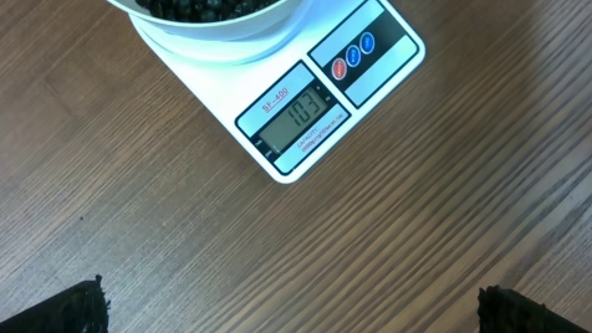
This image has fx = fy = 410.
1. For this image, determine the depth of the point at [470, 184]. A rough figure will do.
12 in.
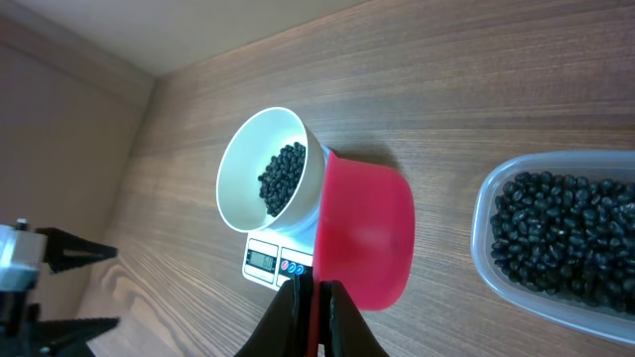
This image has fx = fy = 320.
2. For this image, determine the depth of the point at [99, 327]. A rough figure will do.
13 in.
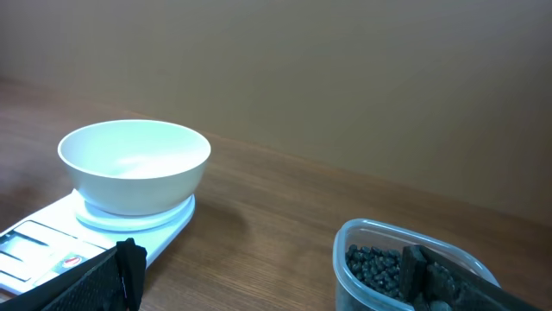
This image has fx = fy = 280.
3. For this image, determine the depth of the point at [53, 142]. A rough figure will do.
20 in.
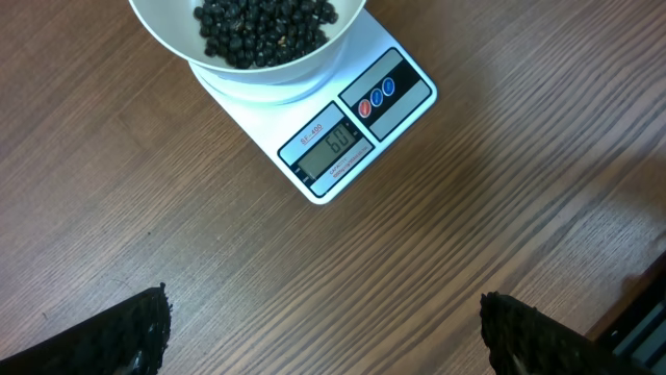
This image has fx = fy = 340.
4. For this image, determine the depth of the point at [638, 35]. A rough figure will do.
13 in.
